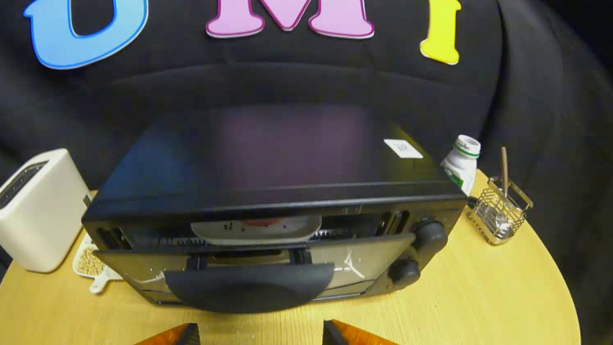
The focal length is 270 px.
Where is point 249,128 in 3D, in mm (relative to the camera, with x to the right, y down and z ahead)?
(-60, -56, 287)

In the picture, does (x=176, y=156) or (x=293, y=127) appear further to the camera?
(x=293, y=127)

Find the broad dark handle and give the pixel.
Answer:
(249, 287)

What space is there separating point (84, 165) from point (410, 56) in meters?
0.941

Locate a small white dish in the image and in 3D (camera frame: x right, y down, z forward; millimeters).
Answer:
[91,263], at (-332, 149, 292)

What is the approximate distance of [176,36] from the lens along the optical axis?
464mm

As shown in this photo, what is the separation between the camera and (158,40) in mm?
455

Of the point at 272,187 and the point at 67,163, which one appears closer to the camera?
the point at 272,187

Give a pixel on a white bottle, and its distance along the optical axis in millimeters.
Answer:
(460, 163), 358 millimeters

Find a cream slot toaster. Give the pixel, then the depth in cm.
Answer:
(37,209), 25.4 cm

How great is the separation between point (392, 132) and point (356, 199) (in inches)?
6.11

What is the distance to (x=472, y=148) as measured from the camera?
0.342 metres

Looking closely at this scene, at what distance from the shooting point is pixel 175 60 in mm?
495

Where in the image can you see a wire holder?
(499, 212)

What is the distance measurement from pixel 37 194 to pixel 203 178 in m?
0.333

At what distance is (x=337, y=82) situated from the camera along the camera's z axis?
2.086 ft

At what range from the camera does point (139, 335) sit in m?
0.212

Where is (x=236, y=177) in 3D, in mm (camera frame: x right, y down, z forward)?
(-54, 4, 203)

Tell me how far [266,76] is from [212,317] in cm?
55.7

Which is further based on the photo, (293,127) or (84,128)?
(84,128)

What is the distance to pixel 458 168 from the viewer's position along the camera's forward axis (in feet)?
1.186

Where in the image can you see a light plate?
[256, 229]

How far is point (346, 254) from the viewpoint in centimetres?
20.0
